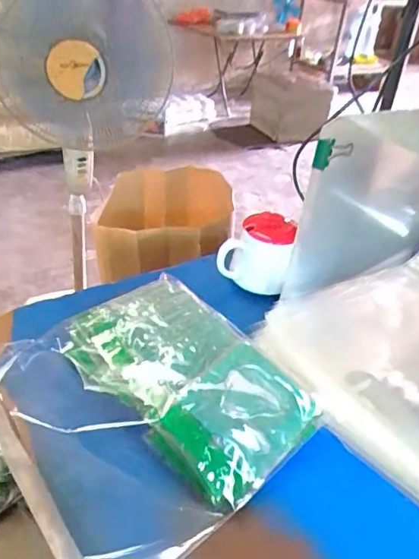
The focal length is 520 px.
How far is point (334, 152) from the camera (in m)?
0.576
